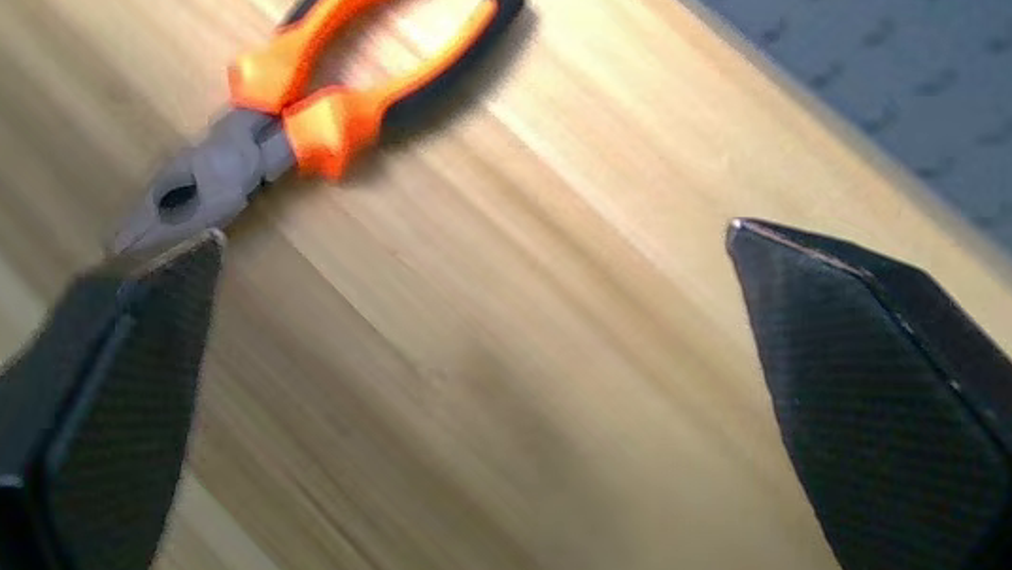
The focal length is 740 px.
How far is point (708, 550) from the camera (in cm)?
18.9
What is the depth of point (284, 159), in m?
0.203
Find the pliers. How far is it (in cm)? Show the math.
Pixel: (272, 131)
Endpoints: (250, 51), (353, 159)
Apparent size = sqrt((353 - 250)**2 + (159 - 51)**2) = 149 px
Real size ~ 4.3 cm
Depth = focal length * real size / apparent size = 740 * 4.3 / 149 = 21.4 cm
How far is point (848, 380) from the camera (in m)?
0.075
